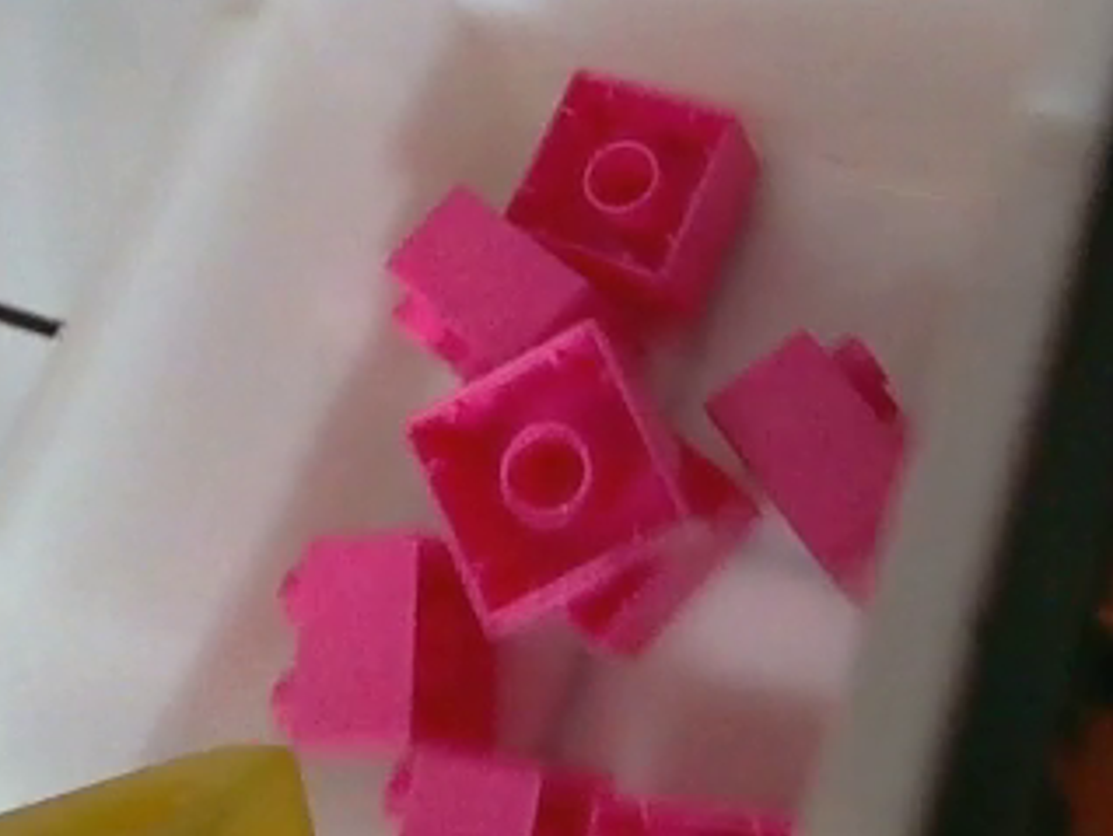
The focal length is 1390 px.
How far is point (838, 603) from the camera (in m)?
0.217
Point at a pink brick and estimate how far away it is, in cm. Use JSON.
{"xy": [393, 673], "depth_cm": 19.8}
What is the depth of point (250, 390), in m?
0.205
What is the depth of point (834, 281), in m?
0.236
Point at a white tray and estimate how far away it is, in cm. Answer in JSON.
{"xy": [911, 29], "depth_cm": 18.6}
